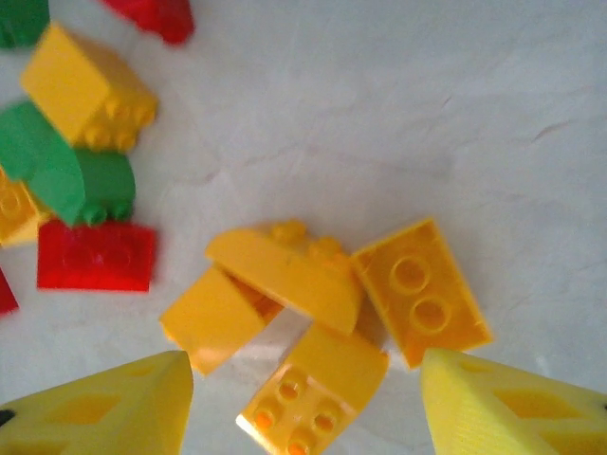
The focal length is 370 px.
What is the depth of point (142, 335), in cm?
19.7
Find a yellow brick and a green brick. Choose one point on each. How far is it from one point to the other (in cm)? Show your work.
Yellow brick: pixel (96, 101), depth ≈ 14.9 cm
Green brick: pixel (85, 185), depth ≈ 15.8 cm
Difference in the image plane ≈ 3.4 cm
Depth difference = 15.8 - 14.9 = 0.9 cm
Straight-line distance = sqrt(difference in the image plane^2 + depth difference^2) = sqrt(3.4^2 + 0.9^2) = 3.5 cm
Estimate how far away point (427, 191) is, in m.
0.15
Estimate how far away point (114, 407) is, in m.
0.07
